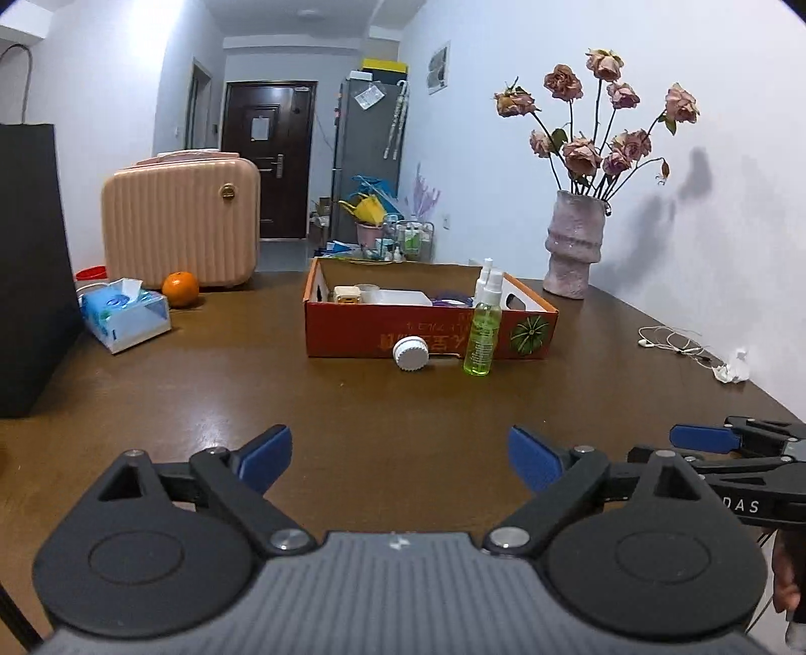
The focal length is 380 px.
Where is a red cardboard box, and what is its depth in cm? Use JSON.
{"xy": [353, 333], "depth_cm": 44.2}
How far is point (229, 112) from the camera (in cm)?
383.2
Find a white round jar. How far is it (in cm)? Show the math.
Location: (411, 354)
Edge pixels: (393, 357), (428, 350)
Apparent span = √((428 − 393)² + (357 − 350)²) = 36 px
Actual span ≈ 4.1 cm
Distance = focal length × actual span / apparent span = 380 × 4.1 / 36 = 43.3 cm
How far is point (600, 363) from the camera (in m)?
0.513
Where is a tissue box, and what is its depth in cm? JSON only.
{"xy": [126, 313], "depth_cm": 39.7}
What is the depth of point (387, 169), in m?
3.047
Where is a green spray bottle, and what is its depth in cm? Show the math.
Location: (482, 330)
Edge pixels: (476, 376), (495, 269)
Apparent span = √((495 − 476)² + (376 − 269)²) = 109 px
Actual span ≈ 12.9 cm
Distance = focal length × actual span / apparent span = 380 × 12.9 / 109 = 45.0 cm
